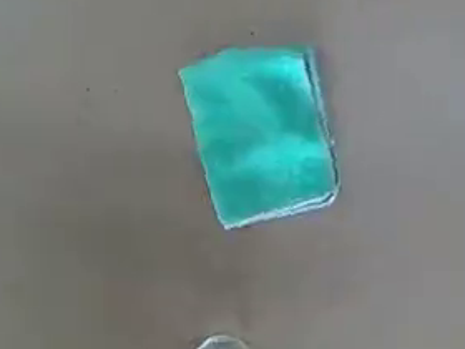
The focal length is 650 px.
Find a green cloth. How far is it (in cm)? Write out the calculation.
Position in the image: (259, 122)
Edge pixels: (243, 49), (282, 215)
Apparent span = √((282 - 243)² + (215 - 49)²) = 171 px
Real span ≈ 14.8 cm
Depth = focal length × real span / apparent span = 650 × 14.8 / 171 = 56.3 cm
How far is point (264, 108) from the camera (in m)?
0.553
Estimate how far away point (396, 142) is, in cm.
56.8
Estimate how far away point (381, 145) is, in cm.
56.8
